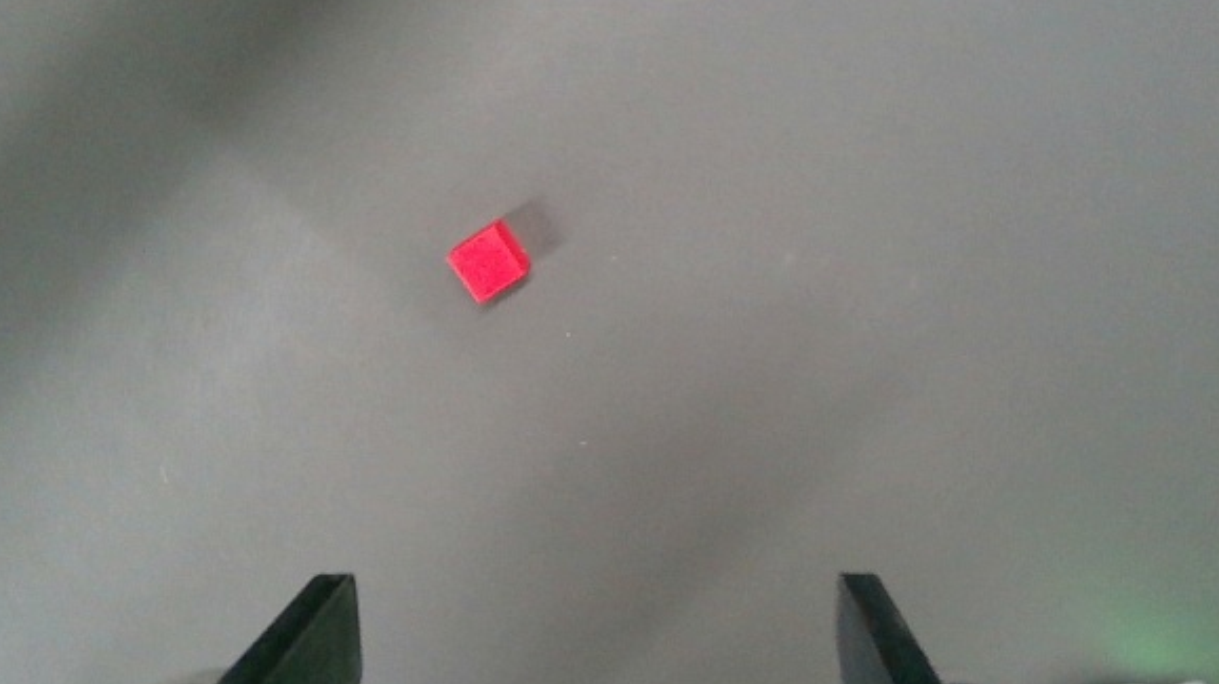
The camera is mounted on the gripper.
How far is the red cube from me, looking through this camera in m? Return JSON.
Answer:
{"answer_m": 0.504}
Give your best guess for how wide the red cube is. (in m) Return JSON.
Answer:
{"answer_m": 0.043}
